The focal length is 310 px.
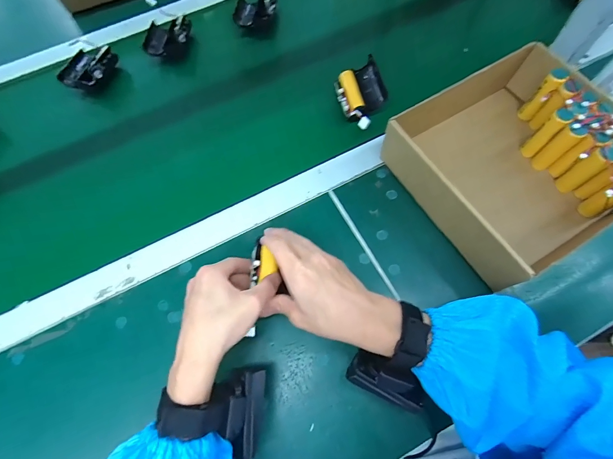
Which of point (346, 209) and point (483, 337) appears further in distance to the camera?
point (346, 209)

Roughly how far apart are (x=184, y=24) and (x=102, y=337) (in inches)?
19.83

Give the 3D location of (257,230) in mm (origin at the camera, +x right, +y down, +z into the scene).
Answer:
(-64, 1, 410)

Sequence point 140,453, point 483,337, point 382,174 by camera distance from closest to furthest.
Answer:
point 140,453 → point 483,337 → point 382,174

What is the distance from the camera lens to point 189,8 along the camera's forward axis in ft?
1.79

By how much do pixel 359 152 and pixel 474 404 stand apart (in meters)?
0.31

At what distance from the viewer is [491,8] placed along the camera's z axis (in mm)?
1138

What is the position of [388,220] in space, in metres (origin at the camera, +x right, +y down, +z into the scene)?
(0.107, -0.011, 0.409)

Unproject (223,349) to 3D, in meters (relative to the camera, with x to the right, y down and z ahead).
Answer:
(-0.071, 0.104, 0.272)

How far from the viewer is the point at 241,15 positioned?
1.808 ft

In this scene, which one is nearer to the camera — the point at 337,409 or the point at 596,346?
the point at 337,409

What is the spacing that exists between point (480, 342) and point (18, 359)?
1.600 ft

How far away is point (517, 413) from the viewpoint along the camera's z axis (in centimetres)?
25.8

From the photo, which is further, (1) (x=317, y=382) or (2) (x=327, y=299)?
(1) (x=317, y=382)

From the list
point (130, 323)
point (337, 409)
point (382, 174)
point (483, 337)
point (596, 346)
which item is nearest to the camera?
point (483, 337)

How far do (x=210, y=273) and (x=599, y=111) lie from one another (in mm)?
473

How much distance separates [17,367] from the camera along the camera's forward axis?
1.160 feet

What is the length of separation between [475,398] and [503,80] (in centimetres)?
43.6

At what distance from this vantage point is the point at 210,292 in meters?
0.29

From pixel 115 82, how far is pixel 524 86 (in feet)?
2.11

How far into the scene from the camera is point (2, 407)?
33.7cm

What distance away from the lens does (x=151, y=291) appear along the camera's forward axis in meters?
0.39

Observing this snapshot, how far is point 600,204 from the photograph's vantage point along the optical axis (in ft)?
1.20
